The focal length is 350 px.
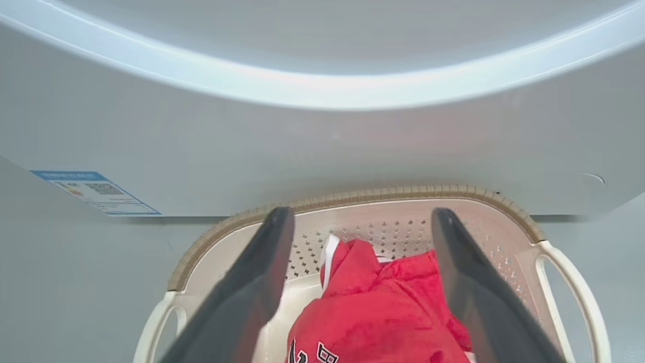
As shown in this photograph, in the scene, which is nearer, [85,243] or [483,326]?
[483,326]

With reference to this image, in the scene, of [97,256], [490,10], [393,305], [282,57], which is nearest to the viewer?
[490,10]

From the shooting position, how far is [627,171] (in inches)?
10.65

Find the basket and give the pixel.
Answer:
(378, 196)

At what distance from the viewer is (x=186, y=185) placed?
0.31 meters

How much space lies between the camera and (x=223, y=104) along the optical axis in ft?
0.70

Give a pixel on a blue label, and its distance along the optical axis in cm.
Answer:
[95,192], 33.1 cm

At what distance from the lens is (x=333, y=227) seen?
29.9 centimetres

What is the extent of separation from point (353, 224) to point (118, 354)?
28.6cm

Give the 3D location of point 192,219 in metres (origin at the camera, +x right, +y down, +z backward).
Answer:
(-0.152, 0.046, -0.428)

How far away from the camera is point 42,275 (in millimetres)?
421

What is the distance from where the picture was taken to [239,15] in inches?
7.08

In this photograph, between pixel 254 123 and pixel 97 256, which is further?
pixel 97 256

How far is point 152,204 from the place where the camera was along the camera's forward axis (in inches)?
13.77

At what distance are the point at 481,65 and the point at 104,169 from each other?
286 millimetres

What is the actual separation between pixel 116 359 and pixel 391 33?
40.6 centimetres

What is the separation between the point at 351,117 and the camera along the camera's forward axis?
217mm

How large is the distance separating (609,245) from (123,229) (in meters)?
0.58

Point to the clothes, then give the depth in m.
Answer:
[376,336], 0.234 m

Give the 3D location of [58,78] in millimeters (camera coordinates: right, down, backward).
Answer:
(-140, -55, -199)
